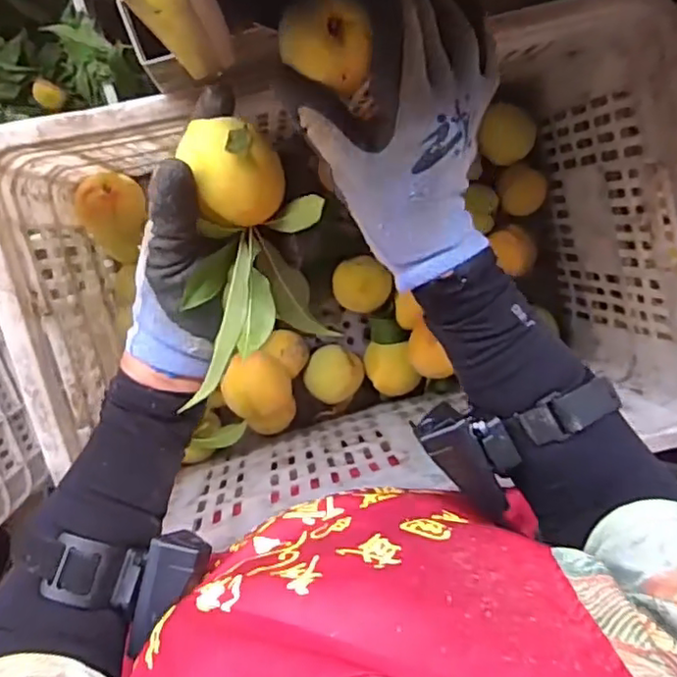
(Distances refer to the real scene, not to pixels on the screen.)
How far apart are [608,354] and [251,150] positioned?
1.599 ft

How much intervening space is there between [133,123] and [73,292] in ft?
0.631

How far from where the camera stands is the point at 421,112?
306mm

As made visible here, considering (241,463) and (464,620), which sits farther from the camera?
(241,463)

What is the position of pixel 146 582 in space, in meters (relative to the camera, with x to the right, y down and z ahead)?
(-0.114, 0.144, 0.381)

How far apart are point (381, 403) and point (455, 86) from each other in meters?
0.461

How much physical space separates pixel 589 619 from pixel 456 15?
0.984 ft

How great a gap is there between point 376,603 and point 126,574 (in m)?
0.185

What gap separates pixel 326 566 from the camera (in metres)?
0.302

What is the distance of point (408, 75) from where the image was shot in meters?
0.303

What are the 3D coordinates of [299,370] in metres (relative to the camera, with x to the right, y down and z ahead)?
(-0.042, 0.034, 0.691)

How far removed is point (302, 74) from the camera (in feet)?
1.047

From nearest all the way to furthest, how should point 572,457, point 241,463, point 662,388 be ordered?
point 572,457 < point 662,388 < point 241,463

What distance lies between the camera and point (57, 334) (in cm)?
50.4

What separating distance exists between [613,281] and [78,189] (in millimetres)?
537

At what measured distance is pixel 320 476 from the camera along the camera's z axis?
0.567 meters

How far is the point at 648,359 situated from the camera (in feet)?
2.022

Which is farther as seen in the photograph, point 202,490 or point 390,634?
point 202,490

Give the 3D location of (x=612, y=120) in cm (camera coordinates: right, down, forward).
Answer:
(24.8, -19.7, 55.7)

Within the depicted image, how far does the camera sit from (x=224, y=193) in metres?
0.347

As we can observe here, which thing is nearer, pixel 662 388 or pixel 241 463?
pixel 662 388

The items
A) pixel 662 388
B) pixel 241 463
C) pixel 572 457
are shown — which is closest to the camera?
pixel 572 457

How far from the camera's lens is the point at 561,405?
36.8cm
